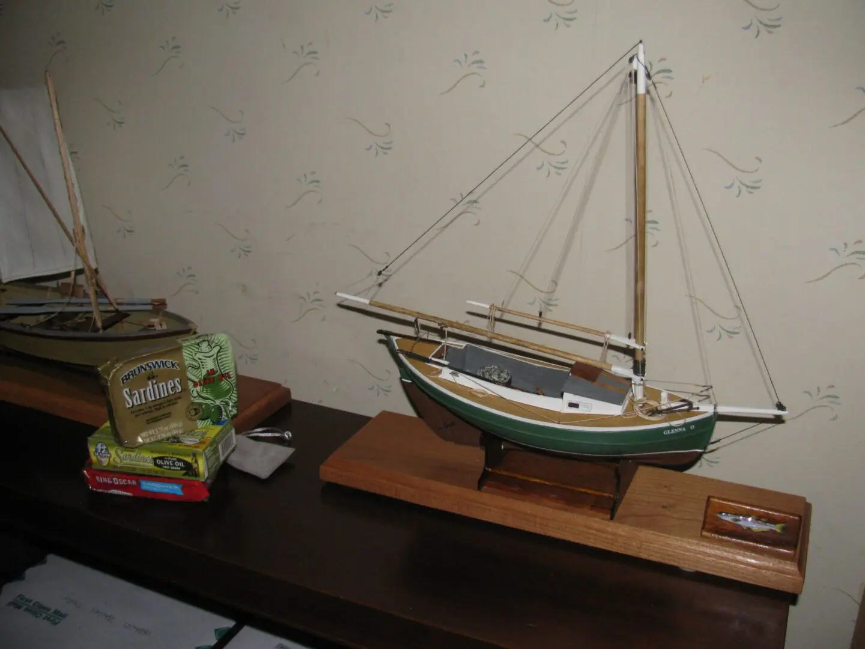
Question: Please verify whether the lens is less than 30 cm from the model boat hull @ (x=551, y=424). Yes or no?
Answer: no

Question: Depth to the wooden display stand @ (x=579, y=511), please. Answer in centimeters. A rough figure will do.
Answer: 66 cm

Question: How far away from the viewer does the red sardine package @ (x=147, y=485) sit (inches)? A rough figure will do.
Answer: 28 in

